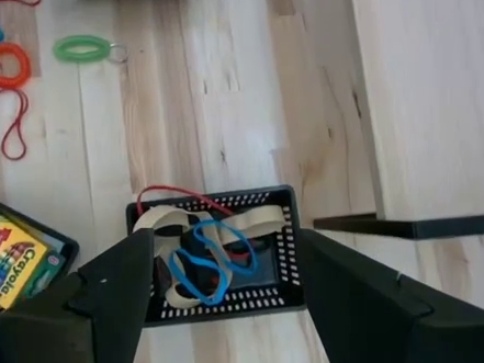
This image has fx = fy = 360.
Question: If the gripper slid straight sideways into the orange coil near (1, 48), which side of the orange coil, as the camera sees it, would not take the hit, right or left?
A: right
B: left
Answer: B

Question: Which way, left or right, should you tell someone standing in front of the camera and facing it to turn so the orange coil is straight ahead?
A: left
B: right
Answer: B

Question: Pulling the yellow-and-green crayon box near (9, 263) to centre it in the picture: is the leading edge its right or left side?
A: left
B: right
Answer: B

